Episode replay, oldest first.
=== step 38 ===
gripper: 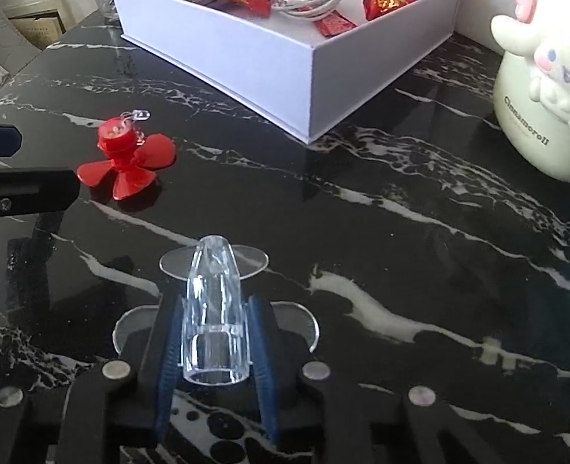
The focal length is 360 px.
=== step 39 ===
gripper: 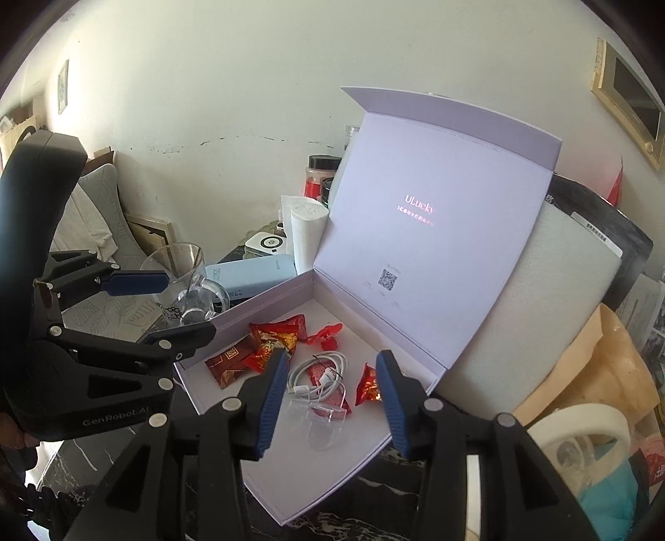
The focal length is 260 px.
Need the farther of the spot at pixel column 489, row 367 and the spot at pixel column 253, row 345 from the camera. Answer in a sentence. The spot at pixel column 253, row 345 is the farther one.
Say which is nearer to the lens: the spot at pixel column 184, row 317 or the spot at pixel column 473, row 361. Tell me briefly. The spot at pixel column 473, row 361, it seems.
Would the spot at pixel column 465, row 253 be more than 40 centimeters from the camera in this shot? No
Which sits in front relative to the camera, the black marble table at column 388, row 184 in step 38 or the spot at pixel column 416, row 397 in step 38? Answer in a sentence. That's the spot at pixel column 416, row 397 in step 38.
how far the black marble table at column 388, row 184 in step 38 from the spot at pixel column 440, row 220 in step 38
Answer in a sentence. I get 3.2 centimeters.
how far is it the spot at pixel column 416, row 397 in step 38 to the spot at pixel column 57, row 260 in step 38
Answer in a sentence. I'd say 16.2 centimeters.
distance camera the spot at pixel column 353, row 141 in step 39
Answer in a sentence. It's roughly 28.3 centimeters from the lens.
